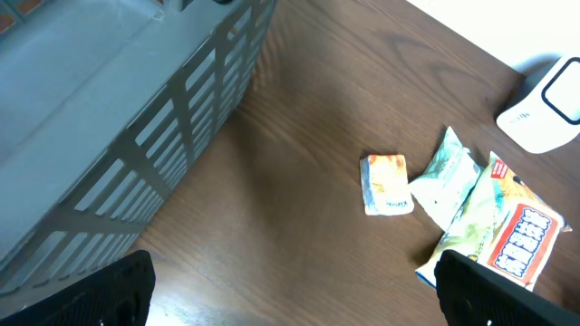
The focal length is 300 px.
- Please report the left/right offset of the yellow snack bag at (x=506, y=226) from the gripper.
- Estimate: 26.0 centimetres right.
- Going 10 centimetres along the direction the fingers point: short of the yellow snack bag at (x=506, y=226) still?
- Yes
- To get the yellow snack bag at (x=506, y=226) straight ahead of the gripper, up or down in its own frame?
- The gripper should go down.
